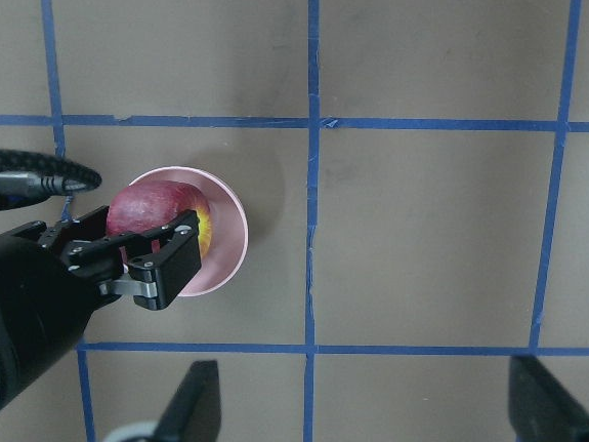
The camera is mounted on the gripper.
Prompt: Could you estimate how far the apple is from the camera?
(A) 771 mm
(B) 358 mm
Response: B

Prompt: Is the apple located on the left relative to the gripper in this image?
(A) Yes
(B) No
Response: A

